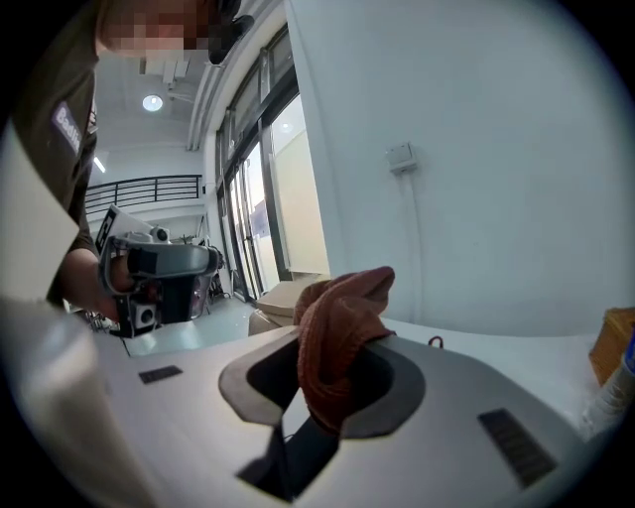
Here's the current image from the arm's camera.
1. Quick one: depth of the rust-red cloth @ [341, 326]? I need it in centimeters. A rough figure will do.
roughly 8 cm
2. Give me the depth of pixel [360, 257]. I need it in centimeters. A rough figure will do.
roughly 55 cm
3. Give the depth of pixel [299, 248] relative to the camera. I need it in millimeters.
roughly 1292 mm
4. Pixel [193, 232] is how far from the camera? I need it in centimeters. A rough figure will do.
roughly 328 cm
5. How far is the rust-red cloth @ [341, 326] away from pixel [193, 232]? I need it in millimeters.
roughly 4674 mm
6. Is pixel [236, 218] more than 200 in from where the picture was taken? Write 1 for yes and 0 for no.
0
